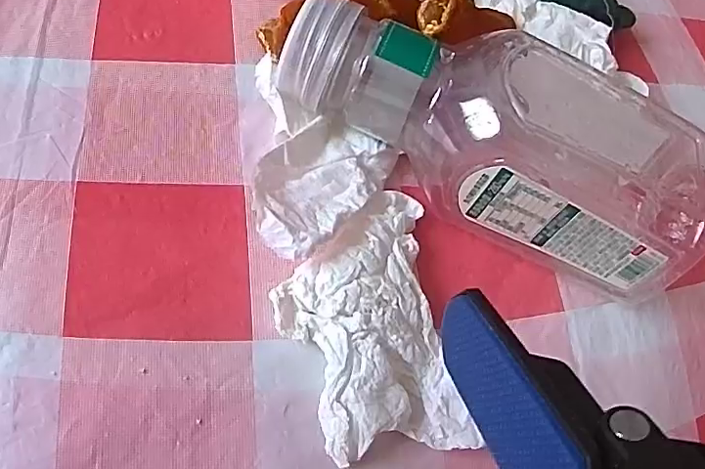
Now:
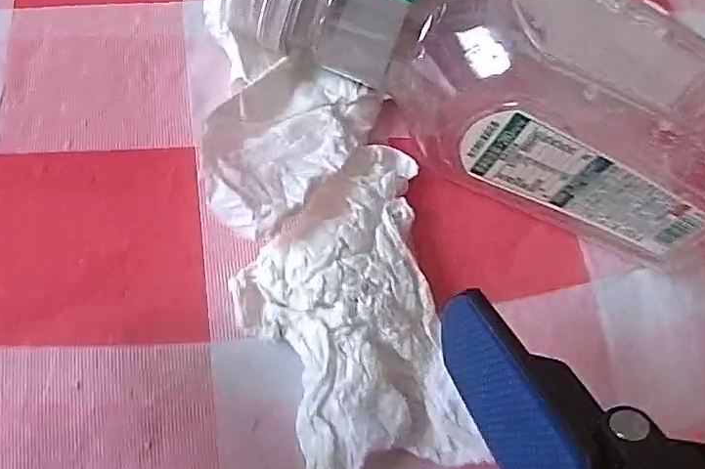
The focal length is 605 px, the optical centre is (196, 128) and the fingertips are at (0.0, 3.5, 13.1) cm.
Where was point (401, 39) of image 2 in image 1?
[415, 106]
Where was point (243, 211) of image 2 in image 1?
[286, 236]
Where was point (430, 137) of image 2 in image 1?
[435, 186]
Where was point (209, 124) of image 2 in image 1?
[260, 167]
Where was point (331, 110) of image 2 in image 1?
[356, 161]
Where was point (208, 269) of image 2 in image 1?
[254, 282]
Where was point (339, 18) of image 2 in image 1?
[367, 87]
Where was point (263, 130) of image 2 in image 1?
[302, 174]
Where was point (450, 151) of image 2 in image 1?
[450, 198]
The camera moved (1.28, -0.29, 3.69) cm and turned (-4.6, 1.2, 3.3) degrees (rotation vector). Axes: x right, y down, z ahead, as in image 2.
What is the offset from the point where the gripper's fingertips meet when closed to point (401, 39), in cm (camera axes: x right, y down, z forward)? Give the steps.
Same point in image 1: (415, 106)
Lens distortion: small
With the camera's turn undone = (415, 106) rotated by (4.6, -1.2, -3.3) degrees = (399, 45)
Shift in y = 45 - 39 = 6 px, too small to triangulate
Estimated depth ~ 14.2 cm
Right of the camera ~ 5.1 cm
Down from the camera ~ -2.2 cm
From the fingertips = (right, down, depth) - fingertips = (5.1, -2.2, 14.2) - (0.0, 3.5, 13.1) = (5.1, -5.7, 1.1) cm
Would closing now pinch that exact spot? no
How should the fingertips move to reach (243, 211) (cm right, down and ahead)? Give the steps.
Same point in image 1: (286, 236)
Lens distortion: small
With the camera's turn undone = (286, 236) rotated by (4.6, -1.2, -3.3) degrees = (277, 181)
Shift in x = 277 - 243 = 34 px
Pixels from centre = 277 - 196 = 81 px
Depth = (focal length * move right - pixels from centre * move ahead) / shift = (605 * 1.28 - 81 * 3.69) / 34 = (774.4 - 298.89) / 34 = 475.51 / 34 = 14.0 cm
Right of the camera = (x - centre x) * depth / focal length = (243 - 196) * 14.0 / 605 = 1.1 cm
Down from the camera = (y - centre y) * depth / focal length = (211 - 128) * 14.0 / 605 = 1.9 cm
From the fingertips = (right, down, depth) - fingertips = (1.1, 1.9, 14.0) - (0.0, 3.5, 13.1) = (1.1, -1.6, 0.9) cm
Would closing now pinch that exact spot? maybe
